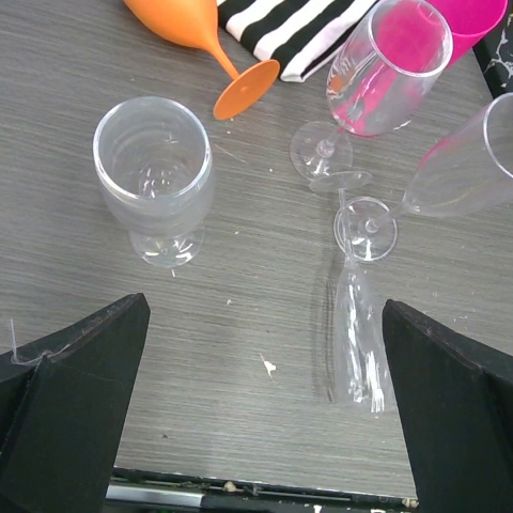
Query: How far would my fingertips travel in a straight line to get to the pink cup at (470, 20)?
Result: 30.2 cm
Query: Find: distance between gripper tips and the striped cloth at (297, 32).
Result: 37.9 cm
